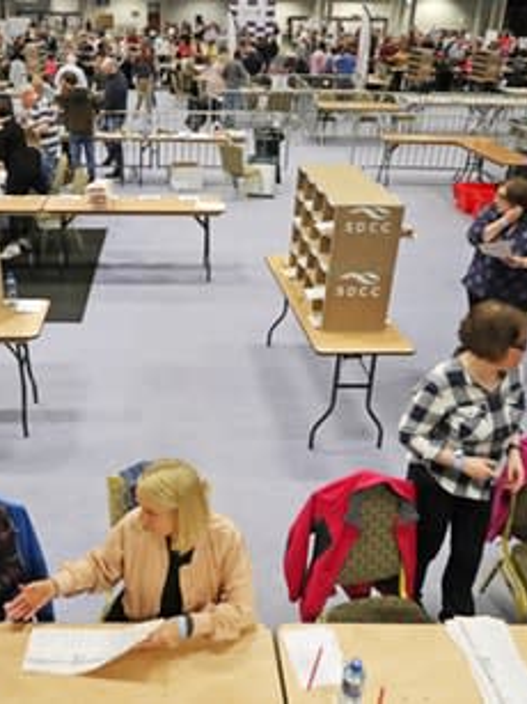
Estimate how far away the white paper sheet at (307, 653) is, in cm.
212.9
